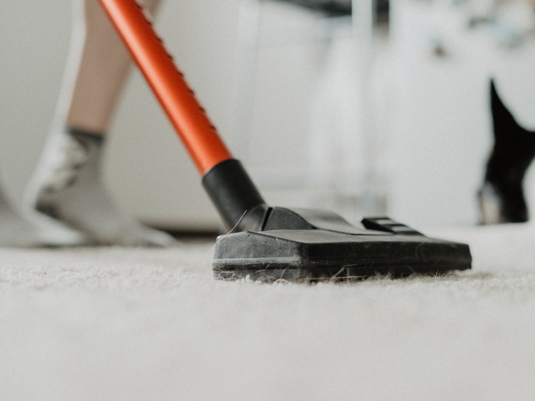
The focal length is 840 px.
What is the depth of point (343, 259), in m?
0.804
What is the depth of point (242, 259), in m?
0.820
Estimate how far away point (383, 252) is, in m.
0.832
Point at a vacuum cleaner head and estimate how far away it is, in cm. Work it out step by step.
Pixel: (331, 249)
Edges: (215, 249), (468, 251)
Apparent size = sqrt((468 - 215)**2 + (251 - 249)**2) = 253 px
True size ~ 25.0 cm
Distance = focal length * true size / apparent size = 840 * 25.0 / 253 = 83.0 cm
